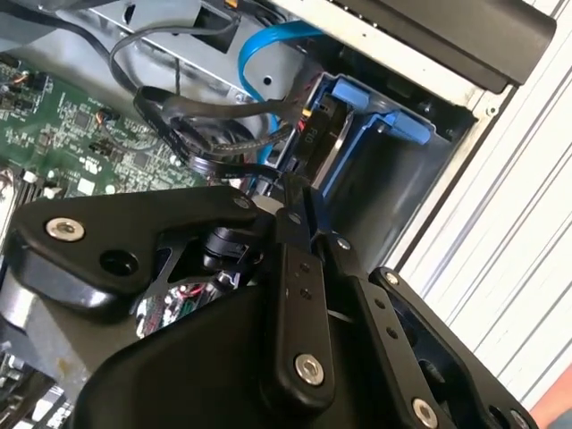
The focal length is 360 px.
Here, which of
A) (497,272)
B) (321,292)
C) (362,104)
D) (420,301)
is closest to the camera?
(321,292)

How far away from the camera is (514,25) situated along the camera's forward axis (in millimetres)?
141

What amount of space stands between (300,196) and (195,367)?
0.299 ft

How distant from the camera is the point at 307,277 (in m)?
0.091

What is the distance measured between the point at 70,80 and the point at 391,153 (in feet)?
0.919

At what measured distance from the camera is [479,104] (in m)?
0.147

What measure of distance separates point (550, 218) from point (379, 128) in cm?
22.7

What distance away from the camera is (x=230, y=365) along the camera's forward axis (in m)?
0.067

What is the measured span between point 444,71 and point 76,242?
14.5 centimetres

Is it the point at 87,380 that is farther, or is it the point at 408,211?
the point at 408,211

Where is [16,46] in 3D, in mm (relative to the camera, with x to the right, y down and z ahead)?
(-182, -113, 237)

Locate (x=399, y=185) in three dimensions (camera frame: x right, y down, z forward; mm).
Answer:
(66, -16, 203)

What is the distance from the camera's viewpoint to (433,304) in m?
0.341

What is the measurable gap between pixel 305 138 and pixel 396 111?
1.79 inches

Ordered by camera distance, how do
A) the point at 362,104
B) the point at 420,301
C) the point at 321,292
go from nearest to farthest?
the point at 321,292
the point at 420,301
the point at 362,104

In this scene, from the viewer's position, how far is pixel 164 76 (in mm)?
303

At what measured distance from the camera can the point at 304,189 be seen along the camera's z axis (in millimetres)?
154

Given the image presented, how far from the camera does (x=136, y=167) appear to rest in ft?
1.020

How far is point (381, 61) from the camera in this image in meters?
0.144

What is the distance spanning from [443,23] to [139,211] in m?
0.135

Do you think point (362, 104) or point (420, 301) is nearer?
point (420, 301)

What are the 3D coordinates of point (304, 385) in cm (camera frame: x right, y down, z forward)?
(0.3, 3.0, 6.2)
